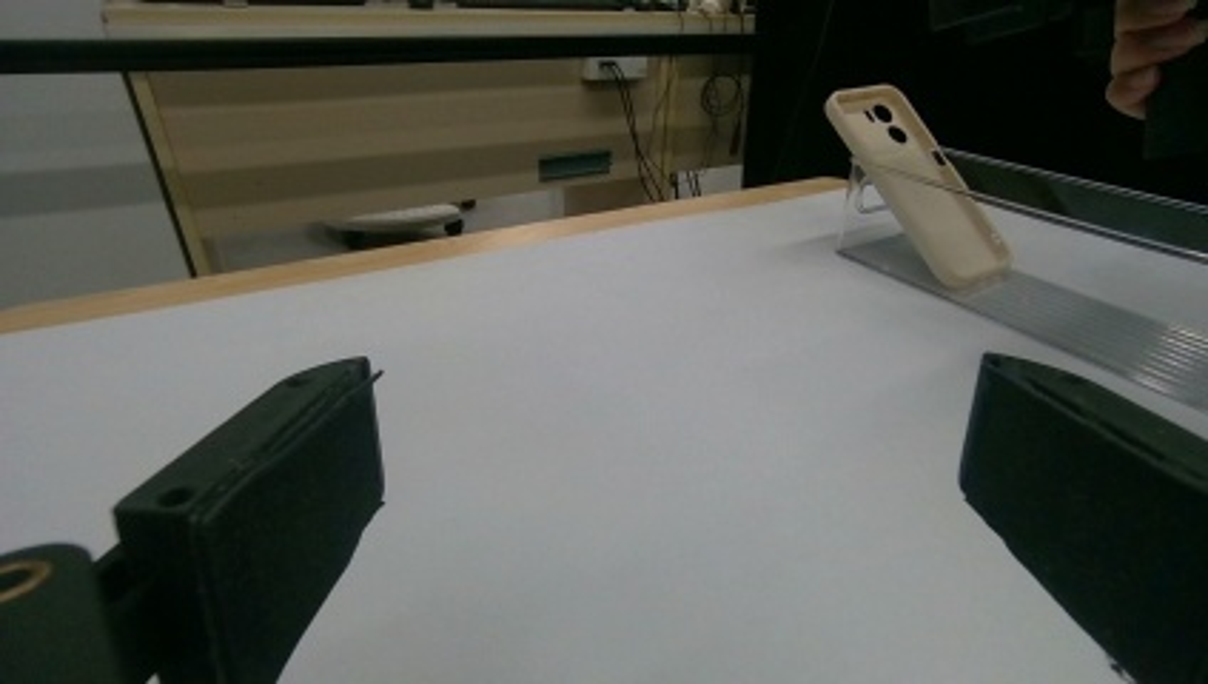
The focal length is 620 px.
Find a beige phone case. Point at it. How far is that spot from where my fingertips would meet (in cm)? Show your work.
Where the fingertips would meet: pixel (661, 377), depth ~ 11.2 cm
Beige phone case: pixel (924, 192), depth ~ 43.1 cm
Ahead = object depth - fingertip depth = 43.1 - 11.2 = 31.9 cm
Right of the fingertips ~ 21.5 cm
Down from the fingertips ~ -11.1 cm
Distance = sqrt(ahead**2 + right**2 + down**2) = sqrt(31.9**2 + 21.5**2 + (-11.1)**2) = 40.0 cm
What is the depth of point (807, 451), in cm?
26.6
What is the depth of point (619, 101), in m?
1.598
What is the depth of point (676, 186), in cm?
179.5
